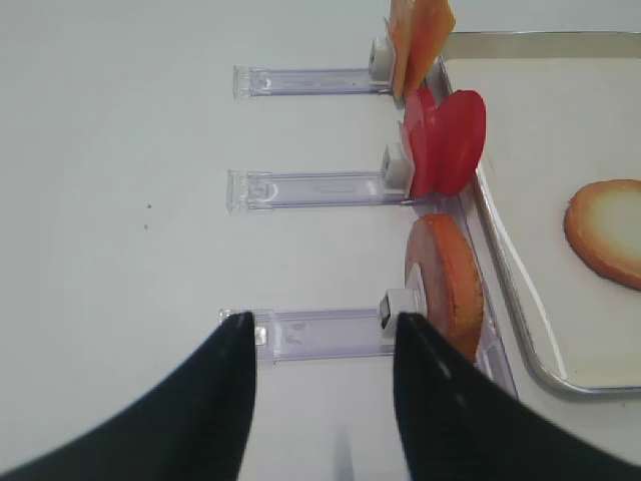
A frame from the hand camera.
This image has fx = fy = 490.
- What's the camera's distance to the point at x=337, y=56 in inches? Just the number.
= 21
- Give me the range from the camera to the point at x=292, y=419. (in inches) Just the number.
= 12
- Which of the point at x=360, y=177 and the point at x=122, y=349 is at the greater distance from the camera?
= point at x=360, y=177
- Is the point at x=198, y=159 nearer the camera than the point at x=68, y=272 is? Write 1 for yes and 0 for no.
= 0
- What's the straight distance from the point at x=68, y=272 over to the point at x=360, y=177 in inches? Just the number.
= 10
